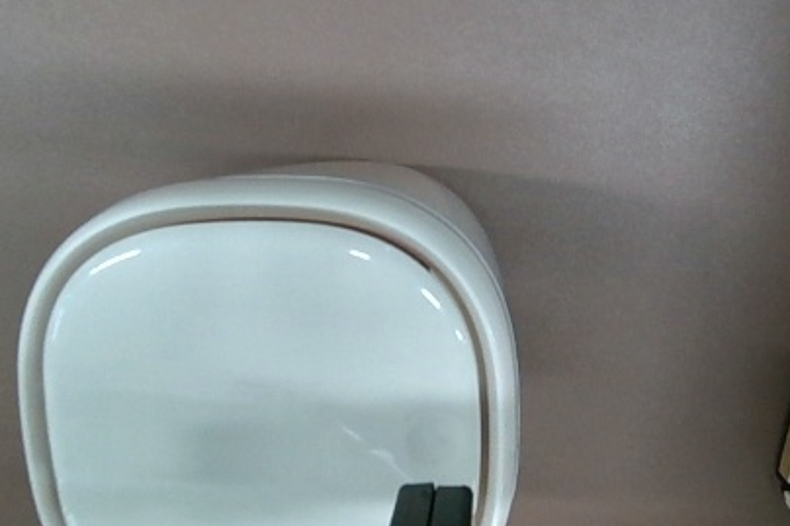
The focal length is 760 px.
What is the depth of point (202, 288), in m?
0.193
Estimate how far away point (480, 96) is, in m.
0.311
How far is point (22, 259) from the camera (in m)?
0.326
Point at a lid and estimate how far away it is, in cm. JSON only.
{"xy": [266, 350], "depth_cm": 19.6}
